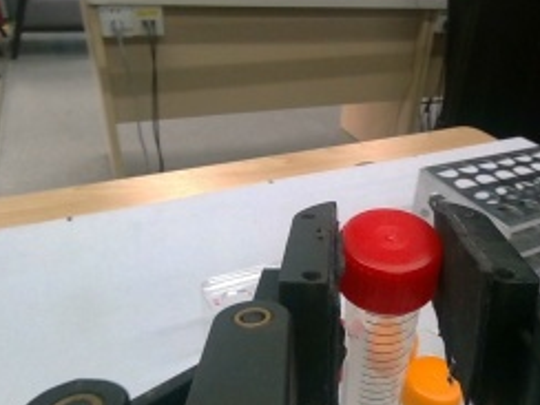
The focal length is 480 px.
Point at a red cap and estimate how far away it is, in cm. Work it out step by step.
Position in the image: (390, 240)
Edges: (347, 259), (440, 263)
Size in pixels = √((440 − 347)² + (263 − 259)²) = 93 px
Real size ≈ 1.9 cm
Distance = focal length × real size ÷ size in pixels = 480 × 1.9 ÷ 93 = 9.8 cm
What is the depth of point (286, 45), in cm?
163.2
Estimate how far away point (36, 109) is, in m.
2.501
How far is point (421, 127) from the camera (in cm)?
197.8
